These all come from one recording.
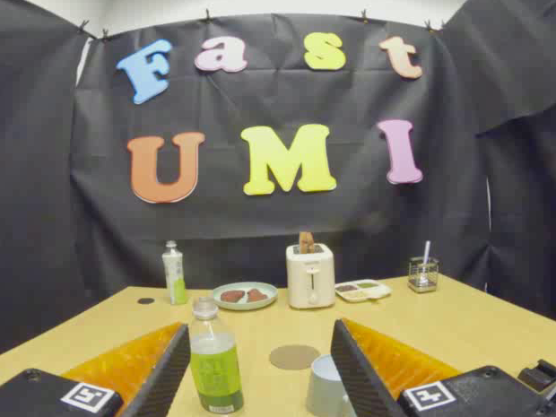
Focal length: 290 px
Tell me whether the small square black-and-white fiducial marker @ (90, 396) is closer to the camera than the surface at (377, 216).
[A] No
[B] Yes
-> B
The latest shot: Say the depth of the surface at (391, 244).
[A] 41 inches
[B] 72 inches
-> A
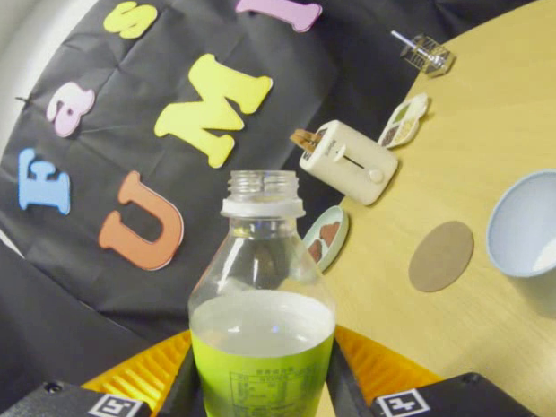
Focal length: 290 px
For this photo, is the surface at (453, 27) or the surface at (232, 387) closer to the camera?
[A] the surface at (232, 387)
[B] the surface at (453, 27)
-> A
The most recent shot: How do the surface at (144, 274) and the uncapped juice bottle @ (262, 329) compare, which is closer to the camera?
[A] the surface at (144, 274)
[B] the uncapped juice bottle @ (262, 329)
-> B
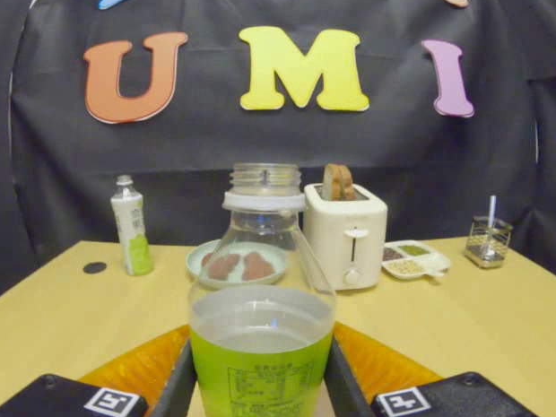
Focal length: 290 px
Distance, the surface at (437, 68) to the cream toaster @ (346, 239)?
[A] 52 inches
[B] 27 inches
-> B
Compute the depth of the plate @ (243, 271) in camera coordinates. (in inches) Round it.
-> 4 inches
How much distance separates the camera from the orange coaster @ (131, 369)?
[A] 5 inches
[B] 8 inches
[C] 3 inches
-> C
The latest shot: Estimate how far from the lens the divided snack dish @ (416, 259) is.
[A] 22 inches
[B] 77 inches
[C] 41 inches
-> A
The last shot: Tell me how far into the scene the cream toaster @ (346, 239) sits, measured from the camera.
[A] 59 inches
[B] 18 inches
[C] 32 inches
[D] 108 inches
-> B
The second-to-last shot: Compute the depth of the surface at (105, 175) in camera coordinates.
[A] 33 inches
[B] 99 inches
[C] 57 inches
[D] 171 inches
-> A
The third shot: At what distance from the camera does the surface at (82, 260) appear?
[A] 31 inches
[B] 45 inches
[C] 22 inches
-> C
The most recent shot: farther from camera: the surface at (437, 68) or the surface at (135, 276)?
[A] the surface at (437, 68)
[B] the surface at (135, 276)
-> A
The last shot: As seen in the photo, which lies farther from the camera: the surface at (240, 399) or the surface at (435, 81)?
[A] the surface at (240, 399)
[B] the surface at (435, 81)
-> B
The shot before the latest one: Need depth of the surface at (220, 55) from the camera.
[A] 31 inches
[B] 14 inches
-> A
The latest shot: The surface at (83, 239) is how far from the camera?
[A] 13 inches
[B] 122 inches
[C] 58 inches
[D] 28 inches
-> D
